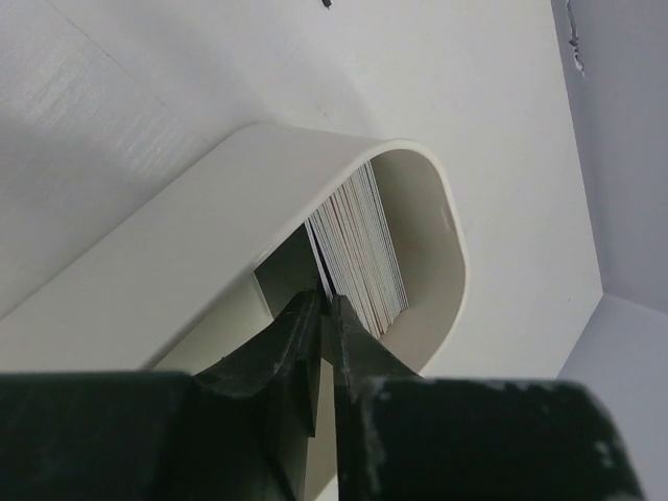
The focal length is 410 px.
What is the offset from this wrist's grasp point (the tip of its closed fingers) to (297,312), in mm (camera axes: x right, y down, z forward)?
(-7, 0, -32)

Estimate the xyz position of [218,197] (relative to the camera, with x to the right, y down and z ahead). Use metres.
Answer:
(-0.038, -0.018, 0.129)

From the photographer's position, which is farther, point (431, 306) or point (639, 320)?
point (639, 320)

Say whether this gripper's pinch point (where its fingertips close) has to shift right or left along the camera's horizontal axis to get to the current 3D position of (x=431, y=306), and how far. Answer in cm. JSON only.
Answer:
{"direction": "right", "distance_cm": 4.5}

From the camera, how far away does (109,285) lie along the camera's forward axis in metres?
0.118

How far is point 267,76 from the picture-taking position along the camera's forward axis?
6.70 inches

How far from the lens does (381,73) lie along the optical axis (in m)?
0.210

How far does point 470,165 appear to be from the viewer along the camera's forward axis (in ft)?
0.947

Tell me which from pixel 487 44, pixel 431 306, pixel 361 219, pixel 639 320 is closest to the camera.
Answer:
pixel 361 219

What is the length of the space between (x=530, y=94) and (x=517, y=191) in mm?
78

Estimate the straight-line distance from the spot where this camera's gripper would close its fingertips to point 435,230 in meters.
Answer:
0.053

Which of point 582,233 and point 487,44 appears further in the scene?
point 582,233

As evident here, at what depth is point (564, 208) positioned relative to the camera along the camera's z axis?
1.400 ft

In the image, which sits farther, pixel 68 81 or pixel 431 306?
pixel 431 306

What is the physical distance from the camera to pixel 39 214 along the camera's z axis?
13.4 cm

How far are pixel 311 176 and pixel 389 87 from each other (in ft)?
0.414

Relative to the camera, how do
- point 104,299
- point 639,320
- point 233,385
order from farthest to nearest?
point 639,320 > point 104,299 > point 233,385

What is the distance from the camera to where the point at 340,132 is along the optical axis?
8.04 inches

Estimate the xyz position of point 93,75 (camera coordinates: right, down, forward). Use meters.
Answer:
(-0.080, -0.058, 0.131)

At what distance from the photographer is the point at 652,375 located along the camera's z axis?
59.3 cm

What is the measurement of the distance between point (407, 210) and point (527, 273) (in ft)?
1.003

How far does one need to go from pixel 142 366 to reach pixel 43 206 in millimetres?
81

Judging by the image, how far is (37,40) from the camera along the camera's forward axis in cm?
12.0

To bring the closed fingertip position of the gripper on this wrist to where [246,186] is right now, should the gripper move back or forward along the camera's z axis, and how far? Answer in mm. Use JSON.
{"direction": "back", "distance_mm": 23}

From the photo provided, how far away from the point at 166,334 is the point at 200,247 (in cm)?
2.7

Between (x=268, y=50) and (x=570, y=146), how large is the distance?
334 millimetres

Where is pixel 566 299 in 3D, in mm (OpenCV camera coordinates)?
(296, 58, 527)
